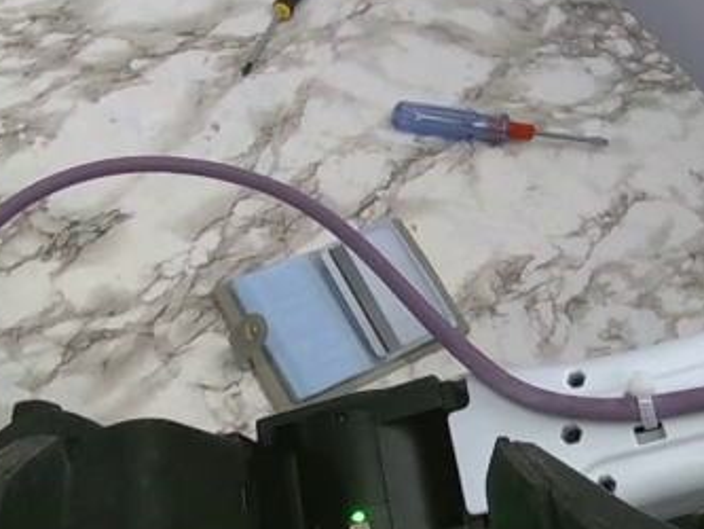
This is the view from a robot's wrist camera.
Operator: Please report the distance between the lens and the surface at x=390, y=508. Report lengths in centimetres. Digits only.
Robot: 26.1
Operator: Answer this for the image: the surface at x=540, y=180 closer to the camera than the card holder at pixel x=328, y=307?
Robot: No.
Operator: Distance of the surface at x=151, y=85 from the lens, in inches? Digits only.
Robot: 25.1
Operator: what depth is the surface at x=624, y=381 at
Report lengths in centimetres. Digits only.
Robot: 25.4
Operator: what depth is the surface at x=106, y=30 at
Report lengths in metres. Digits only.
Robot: 0.652
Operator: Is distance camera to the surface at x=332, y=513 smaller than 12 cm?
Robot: No.
